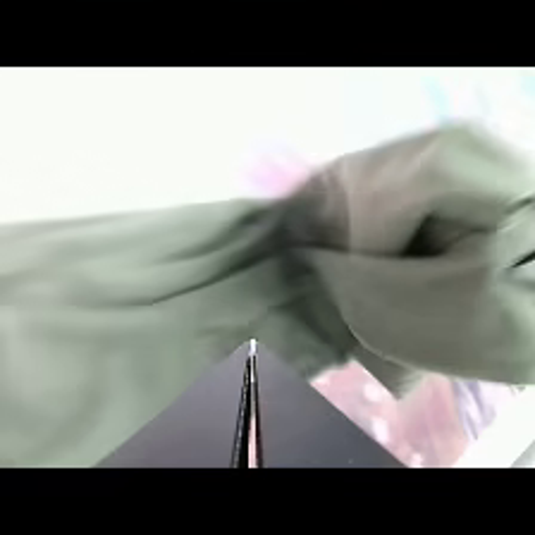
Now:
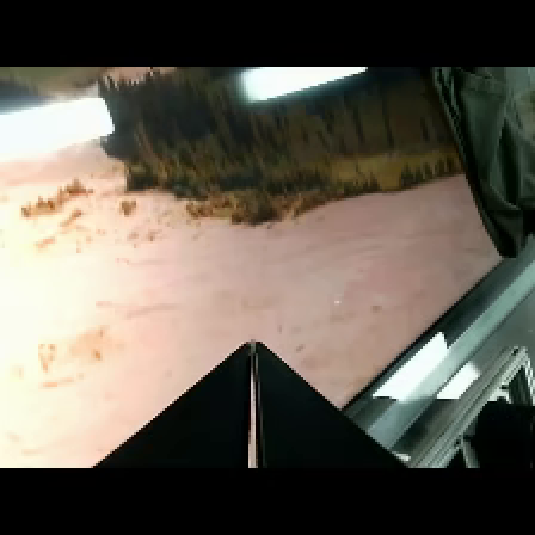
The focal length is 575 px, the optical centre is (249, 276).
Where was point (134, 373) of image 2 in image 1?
out of view
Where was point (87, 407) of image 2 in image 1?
out of view
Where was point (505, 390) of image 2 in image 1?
out of view
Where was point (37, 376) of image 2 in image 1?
out of view
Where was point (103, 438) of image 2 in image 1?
out of view
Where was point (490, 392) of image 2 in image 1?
out of view
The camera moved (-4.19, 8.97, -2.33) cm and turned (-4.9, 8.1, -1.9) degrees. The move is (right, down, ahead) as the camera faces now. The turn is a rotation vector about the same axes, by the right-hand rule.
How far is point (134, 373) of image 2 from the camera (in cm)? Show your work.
Same point in image 1: out of view, so can't triangulate
Depth ≈ 45.9 cm
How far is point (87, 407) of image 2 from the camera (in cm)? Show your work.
Same point in image 1: out of view, so can't triangulate
Depth ≈ 43.0 cm
